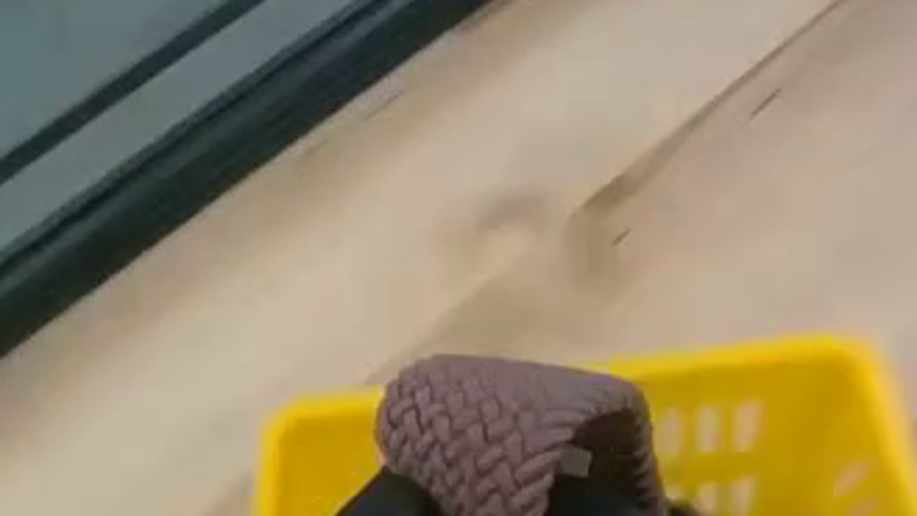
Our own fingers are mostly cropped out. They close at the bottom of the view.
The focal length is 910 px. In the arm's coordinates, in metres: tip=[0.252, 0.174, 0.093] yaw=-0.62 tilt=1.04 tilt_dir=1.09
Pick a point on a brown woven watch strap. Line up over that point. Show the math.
Brown woven watch strap: at (505, 483)
Going straight down, the gripper lands at: (476, 495)
Gap right in the picture ≈ 0.006 m
Gap up in the picture ≈ -0.008 m
Picture right, in the arm's axes = (cos(yaw), sin(yaw)) = (cos(-0.62), sin(-0.62)) = (0.814, -0.581)
Picture up, in the arm's axes = (-sin(yaw), cos(yaw)) = (0.581, 0.814)
Move = gap right * picture right + gap up * picture up = 0.006 * (0.814, -0.581) + (-0.008) * (0.581, 0.814) = (0.000, -0.010) m
Goal = tip + move = (0.252, 0.174) + (0.000, -0.010) = (0.252, 0.164) m
Distance to move = sqrt(0.000^2 + (-0.010)^2) = 0.010 m
Lined up before the move (within 0.02 m)? 0.010 < 0.02, so yes
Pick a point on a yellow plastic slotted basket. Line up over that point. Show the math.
Yellow plastic slotted basket: at (806, 430)
Going straight down, the gripper lands at: (476, 495)
Gap right in the picture ≈ 0.054 m
Gap up in the picture ≈ 0.035 m
Picture right, in the arm's axes = (cos(yaw), sin(yaw)) = (cos(-0.62), sin(-0.62)) = (0.814, -0.581)
Picture up, in the arm's axes = (-sin(yaw), cos(yaw)) = (0.581, 0.814)
Move = gap right * picture right + gap up * picture up = 0.054 * (0.814, -0.581) + 0.035 * (0.581, 0.814) = (0.064, -0.003) m
Goal = tip + move = (0.252, 0.174) + (0.064, -0.003) = (0.316, 0.171) m
Distance to move = sqrt(0.064^2 + (-0.003)^2) = 0.064 m
Lined up before the move (within 0.02 m)? 0.064 >= 0.02, so no
